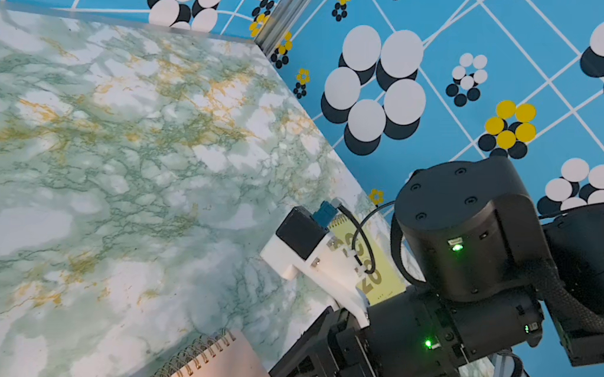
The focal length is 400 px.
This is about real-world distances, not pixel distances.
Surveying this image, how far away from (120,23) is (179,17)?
0.14 metres

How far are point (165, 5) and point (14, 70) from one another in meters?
0.31

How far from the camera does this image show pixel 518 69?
68.0 centimetres

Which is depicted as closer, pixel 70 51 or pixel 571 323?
pixel 571 323

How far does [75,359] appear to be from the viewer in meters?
0.27

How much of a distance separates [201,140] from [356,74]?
1.353 feet

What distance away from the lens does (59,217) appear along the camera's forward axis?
1.054ft

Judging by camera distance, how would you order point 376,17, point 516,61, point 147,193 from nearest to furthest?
point 147,193
point 516,61
point 376,17

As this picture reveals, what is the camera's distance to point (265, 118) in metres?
0.67

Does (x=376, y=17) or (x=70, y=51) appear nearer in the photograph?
(x=70, y=51)

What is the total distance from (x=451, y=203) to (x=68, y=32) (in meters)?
0.47

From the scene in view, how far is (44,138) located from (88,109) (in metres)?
0.07

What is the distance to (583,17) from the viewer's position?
62.9 cm

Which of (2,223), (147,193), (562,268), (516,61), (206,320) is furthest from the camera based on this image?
(516,61)

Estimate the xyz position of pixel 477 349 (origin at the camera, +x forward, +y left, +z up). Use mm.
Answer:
(254, -108, -95)

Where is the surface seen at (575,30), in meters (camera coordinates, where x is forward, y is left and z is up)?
(0.635, -0.402, 0.218)

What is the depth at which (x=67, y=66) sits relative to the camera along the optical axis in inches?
16.88

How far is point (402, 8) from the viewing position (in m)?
0.75

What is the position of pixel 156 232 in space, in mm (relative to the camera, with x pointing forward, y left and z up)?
(382, 146, -41)

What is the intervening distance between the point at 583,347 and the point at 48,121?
449mm

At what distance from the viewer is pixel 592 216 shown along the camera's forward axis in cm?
27.1

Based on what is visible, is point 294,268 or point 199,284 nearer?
point 294,268

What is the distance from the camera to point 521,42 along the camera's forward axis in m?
0.67
